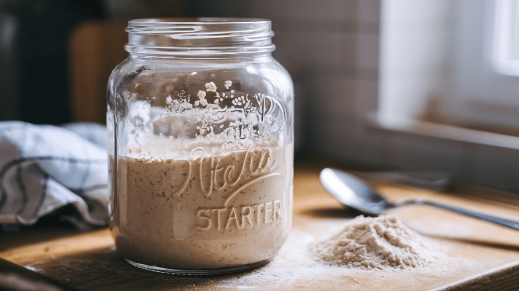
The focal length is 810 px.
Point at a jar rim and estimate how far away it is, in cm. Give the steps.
Pixel: (199, 36)
Endpoints: (128, 37), (273, 34)
Size in the image = √((273 − 128)² + (37 − 34)²) = 145 px
Actual size ≈ 8.0 cm
Depth = focal length × actual size / size in the image = 810 × 8.0 / 145 = 44.7 cm
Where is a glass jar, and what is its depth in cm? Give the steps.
Pixel: (199, 147)
Endpoints: (199, 18), (199, 273)
Size in the image = 273 − 18 = 255 px
Actual size ≈ 14.0 cm
Depth = focal length × actual size / size in the image = 810 × 14.0 / 255 = 44.5 cm
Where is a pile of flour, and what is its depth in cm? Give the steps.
Pixel: (375, 245)
Endpoints: (310, 245), (433, 248)
Size in the image = √((433 − 310)² + (248 − 245)²) = 123 px
Actual size ≈ 7.1 cm
Depth = focal length × actual size / size in the image = 810 × 7.1 / 123 = 46.8 cm
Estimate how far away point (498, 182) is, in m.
0.648
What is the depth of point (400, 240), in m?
0.470
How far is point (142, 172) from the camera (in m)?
0.440
